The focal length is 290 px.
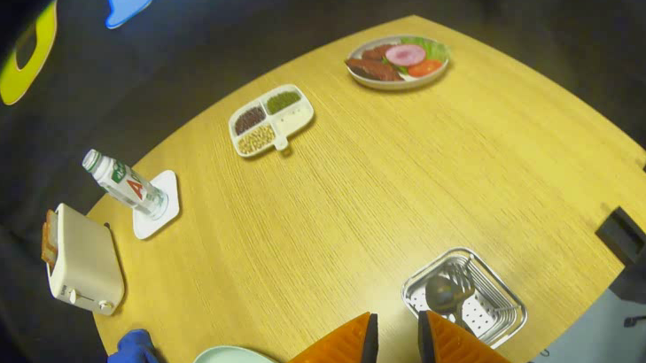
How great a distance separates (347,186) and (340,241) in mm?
86

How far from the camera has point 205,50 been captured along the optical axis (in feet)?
1.562

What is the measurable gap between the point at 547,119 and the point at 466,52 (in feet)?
0.875

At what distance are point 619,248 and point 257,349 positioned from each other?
445 millimetres

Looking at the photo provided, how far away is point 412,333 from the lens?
0.233m

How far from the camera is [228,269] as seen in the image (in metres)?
0.347

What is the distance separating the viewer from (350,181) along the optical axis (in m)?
0.375

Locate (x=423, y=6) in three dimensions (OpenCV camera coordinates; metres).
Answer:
(0.214, -0.533, 0.576)

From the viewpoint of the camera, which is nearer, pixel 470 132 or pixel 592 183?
pixel 592 183

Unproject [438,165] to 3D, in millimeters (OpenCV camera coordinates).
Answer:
(148, -26, 349)

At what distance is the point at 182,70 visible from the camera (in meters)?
0.481

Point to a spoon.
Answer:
[439,291]

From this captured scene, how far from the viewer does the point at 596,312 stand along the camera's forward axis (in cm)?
58.2

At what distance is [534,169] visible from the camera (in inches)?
11.58

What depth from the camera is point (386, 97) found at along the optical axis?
0.462 meters

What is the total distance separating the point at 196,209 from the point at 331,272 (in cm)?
26.4

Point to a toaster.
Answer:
(85, 270)

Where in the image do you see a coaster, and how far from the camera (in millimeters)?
(169, 203), 461 millimeters

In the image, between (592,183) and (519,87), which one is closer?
(592,183)

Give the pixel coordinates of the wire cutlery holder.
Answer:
(507, 299)

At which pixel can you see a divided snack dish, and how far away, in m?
(270, 120), 0.480 m

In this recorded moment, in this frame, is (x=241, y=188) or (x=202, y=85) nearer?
(x=241, y=188)
